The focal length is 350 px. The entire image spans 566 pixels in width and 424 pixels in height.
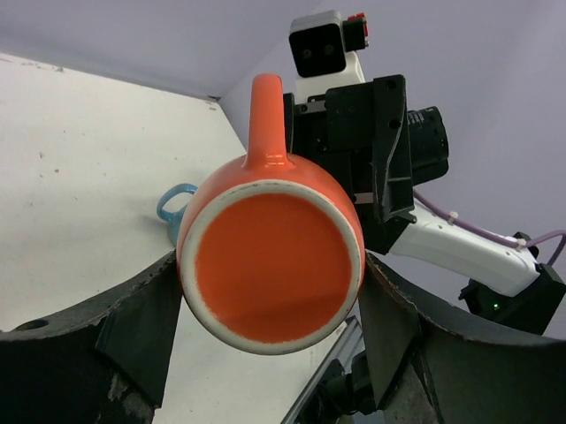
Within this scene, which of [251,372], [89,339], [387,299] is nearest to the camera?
[89,339]

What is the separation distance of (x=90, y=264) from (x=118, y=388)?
0.425m

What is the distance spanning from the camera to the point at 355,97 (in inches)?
10.25

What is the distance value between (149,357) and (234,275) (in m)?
0.034

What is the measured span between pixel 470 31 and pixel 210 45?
0.574m

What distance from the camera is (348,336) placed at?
0.853 meters

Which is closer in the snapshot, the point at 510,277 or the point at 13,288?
the point at 13,288

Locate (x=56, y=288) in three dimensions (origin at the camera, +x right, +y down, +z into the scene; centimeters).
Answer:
(-27.2, 8.6, 39.9)

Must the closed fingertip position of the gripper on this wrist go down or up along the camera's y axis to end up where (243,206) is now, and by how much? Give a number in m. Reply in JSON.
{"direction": "up", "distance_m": 0.027}

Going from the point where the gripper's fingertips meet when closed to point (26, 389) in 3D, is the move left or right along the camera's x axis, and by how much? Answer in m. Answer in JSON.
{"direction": "left", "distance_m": 0.035}

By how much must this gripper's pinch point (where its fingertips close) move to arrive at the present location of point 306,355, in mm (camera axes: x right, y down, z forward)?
(45, 262, 551)

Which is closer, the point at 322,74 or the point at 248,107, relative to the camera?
the point at 322,74

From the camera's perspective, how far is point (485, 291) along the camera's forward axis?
0.460 metres

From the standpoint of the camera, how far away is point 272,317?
0.113 m

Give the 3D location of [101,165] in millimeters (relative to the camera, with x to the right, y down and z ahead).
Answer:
(-296, -78, 541)

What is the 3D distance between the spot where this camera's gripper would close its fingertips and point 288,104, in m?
0.160

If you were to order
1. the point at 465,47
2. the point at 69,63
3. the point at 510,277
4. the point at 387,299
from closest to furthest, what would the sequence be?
the point at 387,299
the point at 510,277
the point at 69,63
the point at 465,47

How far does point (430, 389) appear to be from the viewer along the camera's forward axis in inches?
2.44

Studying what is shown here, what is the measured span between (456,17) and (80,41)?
2.484 feet

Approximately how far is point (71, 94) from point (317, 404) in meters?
0.692

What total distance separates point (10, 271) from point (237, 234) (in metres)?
0.397

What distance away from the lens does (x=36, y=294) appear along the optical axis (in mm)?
381

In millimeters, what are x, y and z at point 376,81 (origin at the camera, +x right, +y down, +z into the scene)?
(63, -96, 248)

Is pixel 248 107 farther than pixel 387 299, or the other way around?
pixel 248 107

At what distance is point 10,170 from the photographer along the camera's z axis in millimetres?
427

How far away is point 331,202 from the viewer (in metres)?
0.104

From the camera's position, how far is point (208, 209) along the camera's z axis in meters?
0.102
